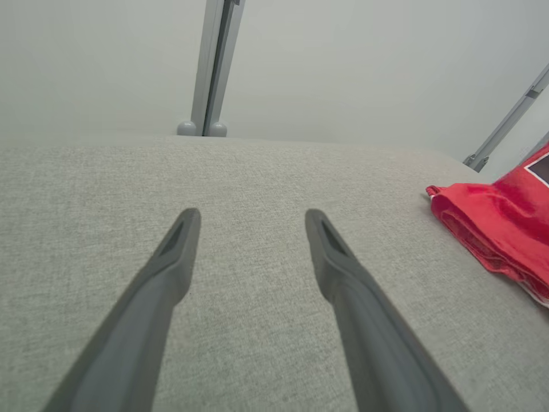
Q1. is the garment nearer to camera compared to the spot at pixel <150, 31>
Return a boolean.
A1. True

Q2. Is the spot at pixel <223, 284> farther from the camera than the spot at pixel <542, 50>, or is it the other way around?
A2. The spot at pixel <542, 50>

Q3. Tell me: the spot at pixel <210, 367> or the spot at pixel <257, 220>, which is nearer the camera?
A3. The spot at pixel <210, 367>

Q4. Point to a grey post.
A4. <207, 69>

